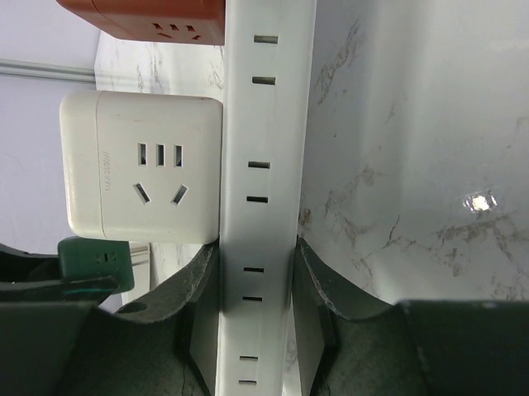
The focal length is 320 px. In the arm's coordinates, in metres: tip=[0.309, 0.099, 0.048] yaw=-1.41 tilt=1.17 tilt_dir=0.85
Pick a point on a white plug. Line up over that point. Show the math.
White plug: at (142, 152)
Spot straight below the gripper: (322, 234)
Error right in the image ≈ 0.003 m
Error up in the image ≈ 0.040 m
Image right, in the arm's axes = (cos(yaw), sin(yaw)) = (cos(-1.41), sin(-1.41)) = (0.160, -0.987)
Image up, in the arm's axes = (-sin(yaw), cos(yaw)) = (0.987, 0.160)
Move = error right × image right + error up × image up = 0.003 × (0.160, -0.987) + 0.040 × (0.987, 0.160) = (0.040, 0.003) m
New position = tip + move = (0.309, 0.099) + (0.040, 0.003) = (0.349, 0.102) m
Distance to move = √(0.040² + 0.003²) = 0.040 m
Lined up already (within 0.02 m)? 0.040 ≥ 0.02, so no
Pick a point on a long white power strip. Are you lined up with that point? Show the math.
Long white power strip: at (270, 32)
Spot straight below the gripper: (322, 234)
Error right in the image ≈ 0.034 m, ignoring height (the point only appears left of the landing spot because of the viewpoint)
Error up in the image ≈ 0.079 m
Image right, in the arm's axes = (cos(yaw), sin(yaw)) = (cos(-1.41), sin(-1.41)) = (0.160, -0.987)
Image up, in the arm's axes = (-sin(yaw), cos(yaw)) = (0.987, 0.160)
Move = error right × image right + error up × image up = 0.034 × (0.160, -0.987) + 0.079 × (0.987, 0.160) = (0.083, -0.021) m
New position = tip + move = (0.309, 0.099) + (0.083, -0.021) = (0.392, 0.078) m
Distance to move = √(0.083² + (-0.021)²) = 0.086 m
Lined up (within 0.02 m)? 0.086 ≥ 0.02, so no
